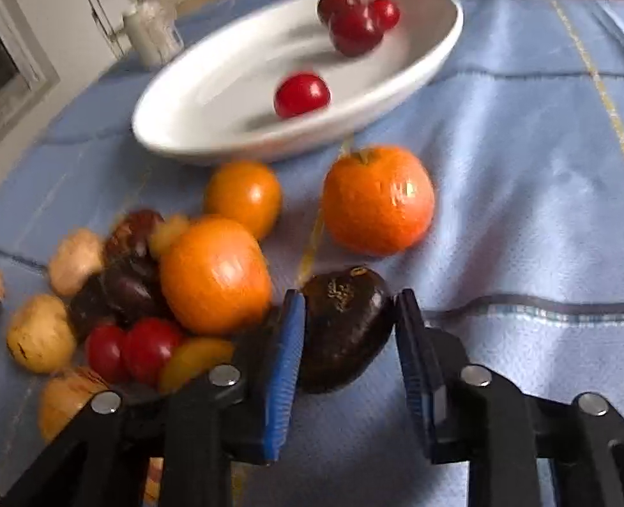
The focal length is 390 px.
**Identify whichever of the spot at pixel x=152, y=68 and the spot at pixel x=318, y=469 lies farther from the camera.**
the spot at pixel x=152, y=68

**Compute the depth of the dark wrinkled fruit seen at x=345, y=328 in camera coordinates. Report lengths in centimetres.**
11.0 cm

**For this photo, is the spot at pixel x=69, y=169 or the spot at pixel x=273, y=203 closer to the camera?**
the spot at pixel x=273, y=203

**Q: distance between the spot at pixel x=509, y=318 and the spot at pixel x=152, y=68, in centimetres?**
51.4 cm

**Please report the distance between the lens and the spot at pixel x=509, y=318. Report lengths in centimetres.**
12.0 cm

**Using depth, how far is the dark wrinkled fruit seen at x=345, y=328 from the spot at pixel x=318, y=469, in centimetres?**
5.4 cm

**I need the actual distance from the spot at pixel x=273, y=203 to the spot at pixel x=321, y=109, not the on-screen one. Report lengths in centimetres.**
7.2 cm

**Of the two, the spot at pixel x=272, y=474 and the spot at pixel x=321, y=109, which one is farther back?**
the spot at pixel x=321, y=109

